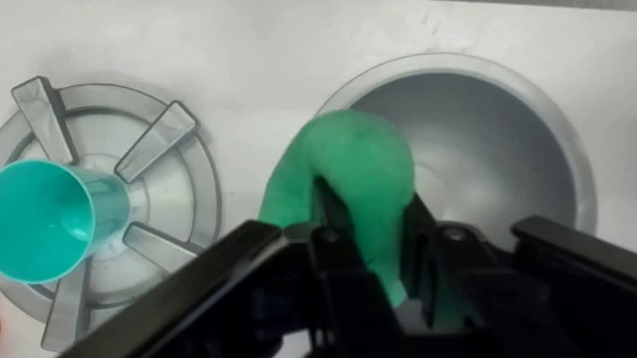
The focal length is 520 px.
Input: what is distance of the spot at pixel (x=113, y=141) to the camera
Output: approx. 283 millimetres
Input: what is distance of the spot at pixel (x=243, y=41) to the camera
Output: approx. 291 millimetres
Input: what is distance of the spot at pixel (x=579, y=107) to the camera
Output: approx. 302 millimetres
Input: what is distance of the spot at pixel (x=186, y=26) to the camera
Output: approx. 288 millimetres
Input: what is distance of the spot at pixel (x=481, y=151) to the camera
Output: approx. 305 millimetres
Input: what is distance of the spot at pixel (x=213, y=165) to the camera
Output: approx. 291 millimetres
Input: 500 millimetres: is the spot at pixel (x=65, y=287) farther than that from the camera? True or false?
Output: false
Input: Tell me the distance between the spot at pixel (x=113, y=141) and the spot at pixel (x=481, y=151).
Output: approx. 207 millimetres
